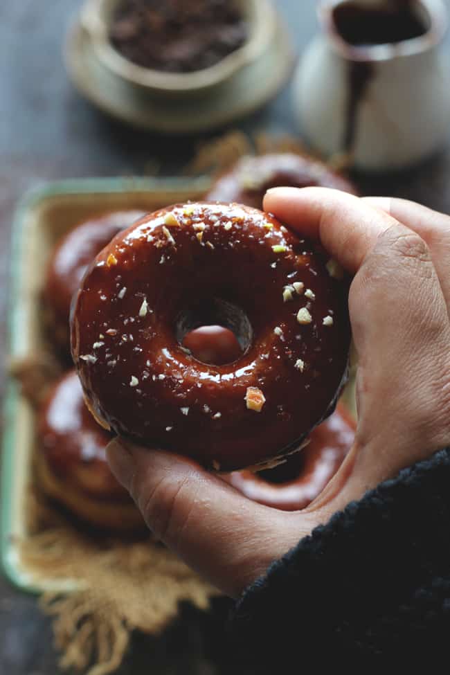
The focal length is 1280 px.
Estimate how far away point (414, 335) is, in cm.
38.8
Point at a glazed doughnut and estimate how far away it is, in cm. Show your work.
Position in the image: (225, 294)
Edge pixels: (73, 307), (345, 363)
Size in the image = sqrt((345 - 73)^2 + (363 - 307)^2) = 278 px
Actual size ≈ 8.7 cm
Depth = focal length * actual size / size in the image = 1280 * 8.7 / 278 = 40.1 cm
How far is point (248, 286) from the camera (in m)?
0.404
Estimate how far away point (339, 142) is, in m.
0.654
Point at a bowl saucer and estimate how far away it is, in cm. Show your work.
Position in the image: (183, 108)
Edge pixels: (75, 85), (280, 87)
Size in the image = sqrt((280 - 75)^2 + (87 - 85)^2) = 205 px
Actual size ≈ 11.0 cm
Depth = focal length * actual size / size in the image = 1280 * 11.0 / 205 = 68.7 cm
